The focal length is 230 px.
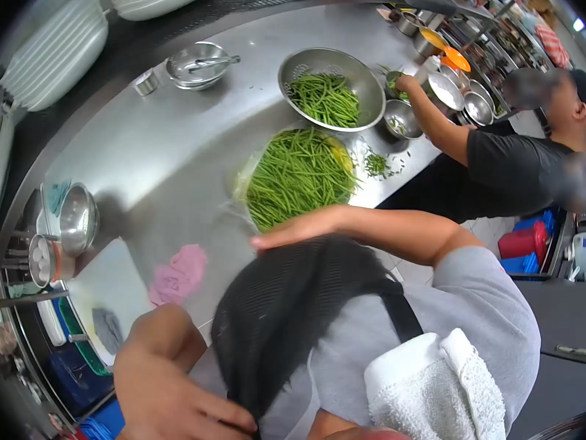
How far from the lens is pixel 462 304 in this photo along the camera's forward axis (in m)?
0.153

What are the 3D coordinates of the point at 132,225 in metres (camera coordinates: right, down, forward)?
(-0.521, 0.015, 0.599)

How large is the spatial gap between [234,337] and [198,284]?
45.9 cm

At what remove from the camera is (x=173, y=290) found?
0.564 m

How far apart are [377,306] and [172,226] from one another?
23.18 inches

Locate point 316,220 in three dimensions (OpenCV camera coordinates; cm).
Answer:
(3.2, 0.0, 30.5)

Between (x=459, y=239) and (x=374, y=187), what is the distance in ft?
1.414

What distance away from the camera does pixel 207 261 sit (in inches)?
23.84

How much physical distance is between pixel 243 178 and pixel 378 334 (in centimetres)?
47.2

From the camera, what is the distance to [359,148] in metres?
0.655

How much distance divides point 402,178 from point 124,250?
37.87 inches

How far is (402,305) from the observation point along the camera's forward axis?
0.194 metres

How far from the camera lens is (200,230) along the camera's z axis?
1.988 feet

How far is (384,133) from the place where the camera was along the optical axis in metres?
0.706

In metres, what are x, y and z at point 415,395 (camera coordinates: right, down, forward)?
(0.079, 0.116, 0.098)

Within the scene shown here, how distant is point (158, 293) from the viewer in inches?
21.91

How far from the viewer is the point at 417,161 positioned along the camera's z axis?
2.366 feet
